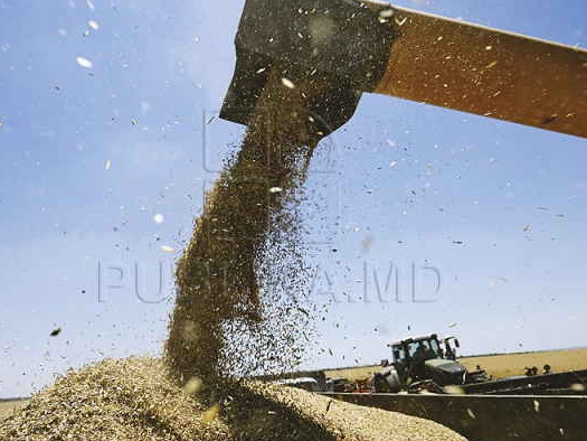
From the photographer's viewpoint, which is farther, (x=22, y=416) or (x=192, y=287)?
(x=192, y=287)

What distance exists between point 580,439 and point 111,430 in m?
2.99

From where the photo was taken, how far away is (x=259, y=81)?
296 centimetres

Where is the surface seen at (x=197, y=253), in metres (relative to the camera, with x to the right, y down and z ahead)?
(-0.91, 0.31, 3.89)

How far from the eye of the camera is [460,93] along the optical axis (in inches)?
101

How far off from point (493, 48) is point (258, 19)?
1.39 m

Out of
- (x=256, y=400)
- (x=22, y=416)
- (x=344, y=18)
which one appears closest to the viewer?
(x=344, y=18)

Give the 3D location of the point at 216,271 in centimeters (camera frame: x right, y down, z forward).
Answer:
(-70, 45, 373)

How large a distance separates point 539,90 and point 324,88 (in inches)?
49.8

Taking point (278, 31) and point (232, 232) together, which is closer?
point (278, 31)

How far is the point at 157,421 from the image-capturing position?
286cm

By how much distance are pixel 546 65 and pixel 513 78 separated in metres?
0.18

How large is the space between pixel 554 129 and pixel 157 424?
3.25m

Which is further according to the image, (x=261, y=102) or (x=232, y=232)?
(x=232, y=232)

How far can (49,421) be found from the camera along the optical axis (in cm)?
276

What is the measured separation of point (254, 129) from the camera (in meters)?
3.46

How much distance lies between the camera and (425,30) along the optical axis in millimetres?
2410

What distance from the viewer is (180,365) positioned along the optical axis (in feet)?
12.8

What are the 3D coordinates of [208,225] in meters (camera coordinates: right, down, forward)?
(-0.80, 0.04, 3.83)

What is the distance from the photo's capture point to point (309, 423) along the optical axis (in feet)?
11.0

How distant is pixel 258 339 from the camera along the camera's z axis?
3792mm

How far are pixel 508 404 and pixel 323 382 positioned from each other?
420 inches

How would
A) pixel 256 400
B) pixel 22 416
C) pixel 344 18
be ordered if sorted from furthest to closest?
pixel 256 400, pixel 22 416, pixel 344 18
